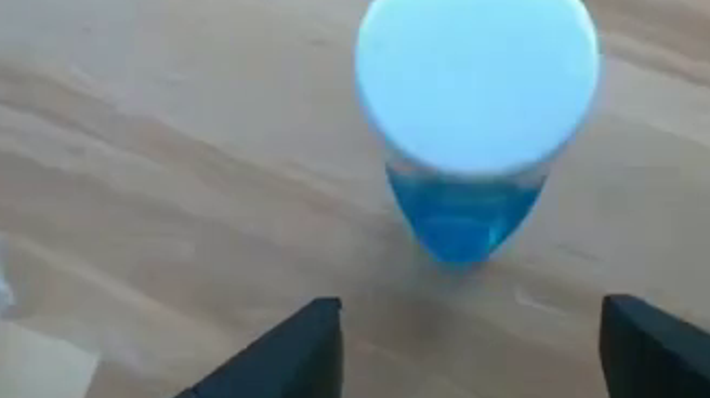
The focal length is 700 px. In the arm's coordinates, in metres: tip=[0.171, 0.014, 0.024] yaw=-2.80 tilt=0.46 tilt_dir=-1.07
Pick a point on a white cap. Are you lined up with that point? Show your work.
White cap: pixel (477, 85)
Where the gripper would land: (481, 304)
Offset right in the image ≈ -0.002 m
Offset up in the image ≈ 0.024 m
Image right, in the arm's axes = (cos(yaw), sin(yaw)) = (cos(-2.80), sin(-2.80)) = (-0.942, -0.335)
Image up, in the arm's axes = (-sin(yaw), cos(yaw)) = (0.335, -0.942)
Move = offset right × image right + offset up × image up = -0.002 × (-0.942, -0.335) + 0.024 × (0.335, -0.942) = (0.010, -0.022) m
Goal = tip + move = (0.171, 0.014) + (0.010, -0.022) = (0.181, -0.008) m
Length of the move = √(0.010² + (-0.022)²) = 0.024 m
Lined up (within 0.02 m)? 0.024 ≥ 0.02, so no
